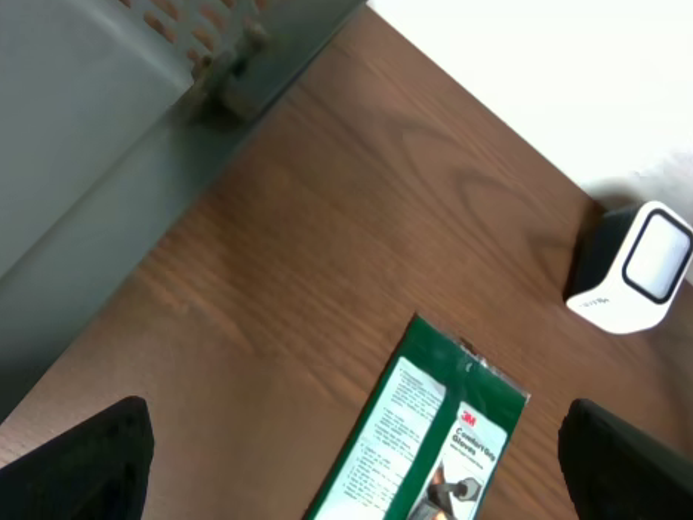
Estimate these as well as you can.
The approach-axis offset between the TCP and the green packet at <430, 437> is 22.6 centimeters.
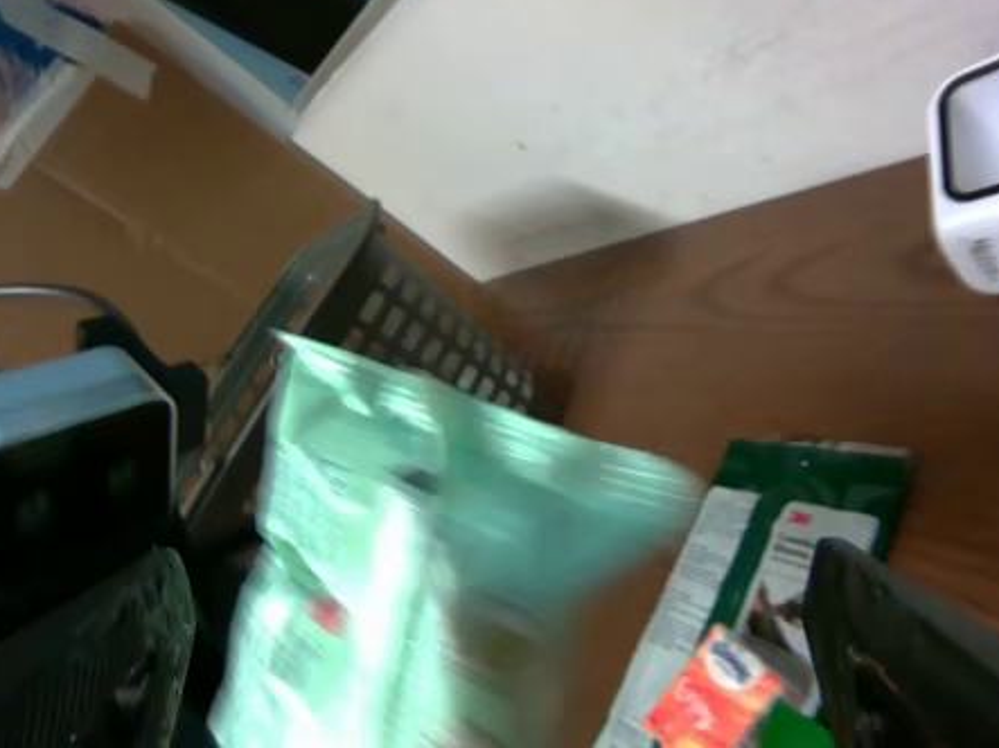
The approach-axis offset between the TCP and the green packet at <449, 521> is 2.0 centimeters.
